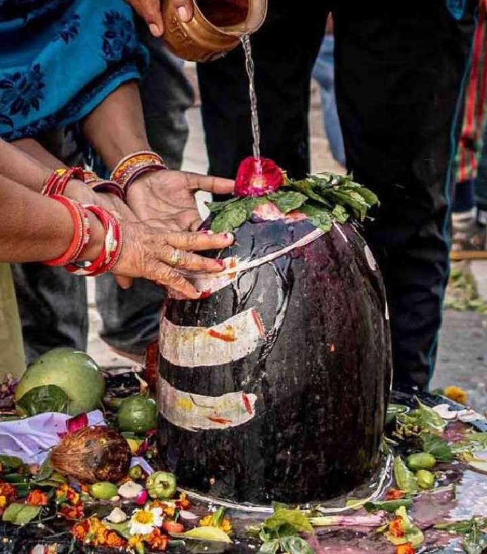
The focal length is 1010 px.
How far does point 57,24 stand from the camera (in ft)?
8.73

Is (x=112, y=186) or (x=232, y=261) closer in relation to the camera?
(x=232, y=261)

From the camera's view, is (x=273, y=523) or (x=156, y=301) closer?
(x=273, y=523)

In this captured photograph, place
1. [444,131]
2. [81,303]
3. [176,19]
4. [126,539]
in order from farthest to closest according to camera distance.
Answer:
[81,303] > [444,131] > [176,19] > [126,539]

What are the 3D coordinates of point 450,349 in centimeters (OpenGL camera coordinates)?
(90, -32, -438)

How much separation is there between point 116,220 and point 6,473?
0.58m

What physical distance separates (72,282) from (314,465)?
1697 mm

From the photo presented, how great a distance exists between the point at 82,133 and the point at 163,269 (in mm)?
934

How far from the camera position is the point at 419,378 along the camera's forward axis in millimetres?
3049

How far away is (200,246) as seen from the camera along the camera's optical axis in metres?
2.00

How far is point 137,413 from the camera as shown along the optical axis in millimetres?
2287

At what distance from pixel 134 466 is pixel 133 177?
74 cm

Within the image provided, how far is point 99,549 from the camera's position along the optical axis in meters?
1.84

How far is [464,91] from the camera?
10.0ft

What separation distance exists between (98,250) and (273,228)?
13.8 inches

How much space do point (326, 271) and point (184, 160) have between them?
17.3ft

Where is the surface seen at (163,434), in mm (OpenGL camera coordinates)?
(-169, -332, -2125)

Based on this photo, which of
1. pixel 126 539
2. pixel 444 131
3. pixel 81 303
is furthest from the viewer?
pixel 81 303

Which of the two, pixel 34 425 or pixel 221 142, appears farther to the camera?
pixel 221 142

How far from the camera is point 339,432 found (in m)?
2.02

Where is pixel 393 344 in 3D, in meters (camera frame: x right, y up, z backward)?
(0.46, -0.20, -3.06)

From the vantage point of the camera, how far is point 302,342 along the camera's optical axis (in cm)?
196

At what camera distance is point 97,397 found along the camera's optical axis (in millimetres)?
2357
